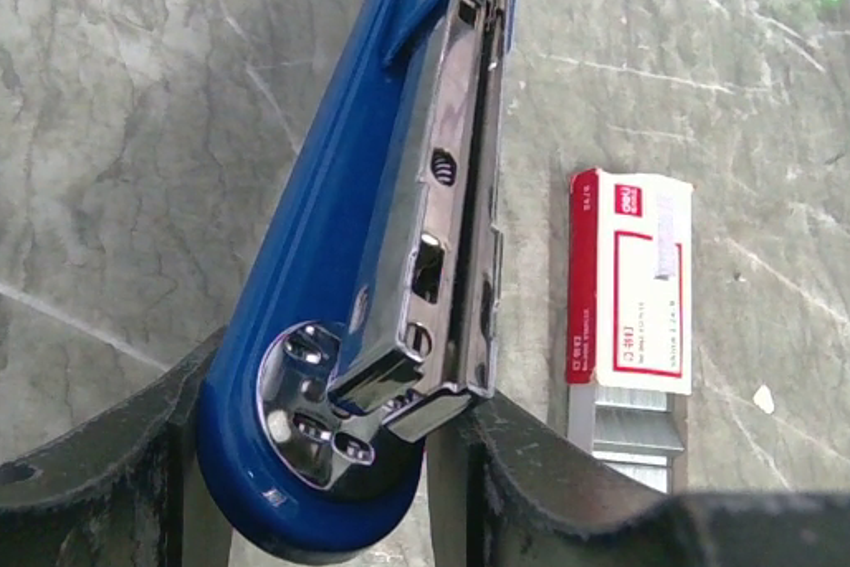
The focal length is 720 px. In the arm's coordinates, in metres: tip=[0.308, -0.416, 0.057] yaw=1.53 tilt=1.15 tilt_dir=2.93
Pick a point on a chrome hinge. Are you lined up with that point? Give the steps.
Chrome hinge: at (338, 412)
Where the gripper would land, going straight down: (337, 342)
Error right in the image: about -0.013 m
Error up in the image: about -0.016 m
Image right, in the arm's axes = (cos(yaw), sin(yaw)) = (cos(1.53), sin(1.53)) = (0.041, 0.999)
Image up, in the arm's axes = (-sin(yaw), cos(yaw)) = (-0.999, 0.041)
Move = error right * image right + error up * image up = -0.013 * (0.041, 0.999) + (-0.016) * (-0.999, 0.041) = (0.015, -0.014) m
Target = tip + move = (0.308, -0.416) + (0.015, -0.014) = (0.323, -0.430) m
Length of the move = sqrt(0.015^2 + (-0.014)^2) = 0.021 m
Lined up (within 0.02 m)? 0.021 >= 0.02, so no
